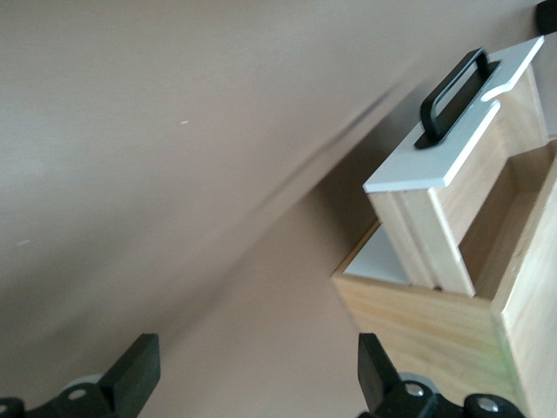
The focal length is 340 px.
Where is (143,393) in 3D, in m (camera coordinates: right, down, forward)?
(-0.055, 0.072, 0.134)

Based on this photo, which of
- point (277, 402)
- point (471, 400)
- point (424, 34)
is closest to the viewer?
point (471, 400)

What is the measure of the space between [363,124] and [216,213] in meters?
0.273

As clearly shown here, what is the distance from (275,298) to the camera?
396mm

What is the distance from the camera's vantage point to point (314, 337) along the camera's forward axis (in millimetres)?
436

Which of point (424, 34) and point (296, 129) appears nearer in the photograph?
point (296, 129)

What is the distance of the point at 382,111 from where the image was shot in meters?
0.525

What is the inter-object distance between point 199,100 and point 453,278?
30.4 centimetres

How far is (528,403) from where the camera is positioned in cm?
34.5

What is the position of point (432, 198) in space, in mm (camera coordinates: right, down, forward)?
(127, -12, 282)

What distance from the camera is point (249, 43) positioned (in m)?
0.369

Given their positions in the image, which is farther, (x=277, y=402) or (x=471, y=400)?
(x=277, y=402)

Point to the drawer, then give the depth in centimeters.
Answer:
(453, 165), 27.1 centimeters

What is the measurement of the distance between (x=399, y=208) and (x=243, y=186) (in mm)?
163

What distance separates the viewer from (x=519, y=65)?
36.7 cm

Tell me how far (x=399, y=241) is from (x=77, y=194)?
29.5 cm

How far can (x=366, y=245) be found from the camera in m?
0.481

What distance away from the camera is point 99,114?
0.277 m
